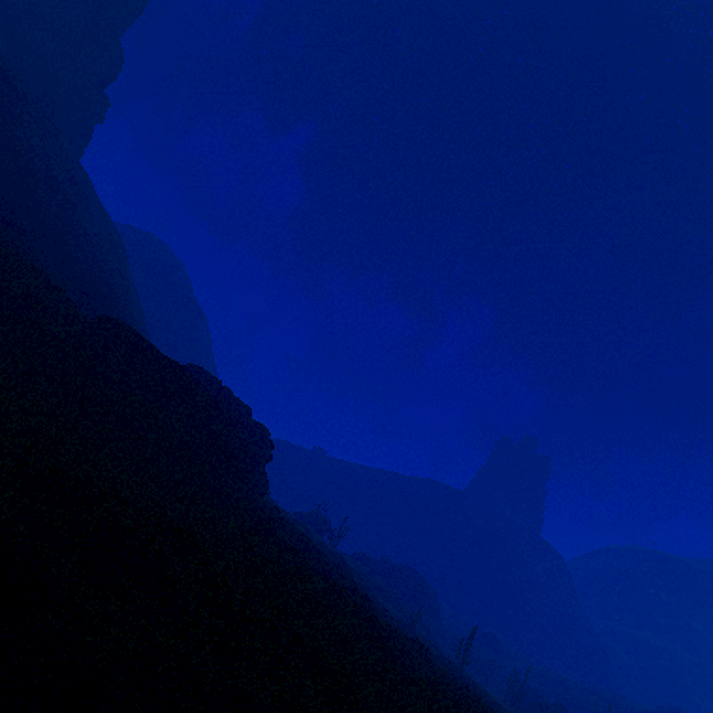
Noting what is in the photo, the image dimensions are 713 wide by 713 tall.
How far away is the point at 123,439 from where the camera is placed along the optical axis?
24.8 m

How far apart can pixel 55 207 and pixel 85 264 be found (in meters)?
5.01

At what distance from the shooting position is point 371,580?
74.4m

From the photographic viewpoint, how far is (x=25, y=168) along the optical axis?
48.2 meters

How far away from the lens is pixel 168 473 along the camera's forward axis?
26.2 meters

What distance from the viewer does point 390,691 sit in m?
18.4

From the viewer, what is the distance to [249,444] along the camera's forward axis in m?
41.5

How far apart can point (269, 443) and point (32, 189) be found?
27643 millimetres

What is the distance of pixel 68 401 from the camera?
24.7 metres

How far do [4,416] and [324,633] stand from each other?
12.7m

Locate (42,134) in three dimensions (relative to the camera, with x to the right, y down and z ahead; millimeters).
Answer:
(-26948, -18421, 52375)

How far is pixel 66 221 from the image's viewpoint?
52.3 metres

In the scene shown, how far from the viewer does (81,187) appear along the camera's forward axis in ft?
191

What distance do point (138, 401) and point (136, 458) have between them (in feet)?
17.1

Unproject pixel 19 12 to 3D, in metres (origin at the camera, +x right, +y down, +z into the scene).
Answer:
(-32.70, -32.52, 60.63)

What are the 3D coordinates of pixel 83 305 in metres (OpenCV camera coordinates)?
(-20.39, -3.46, 44.25)
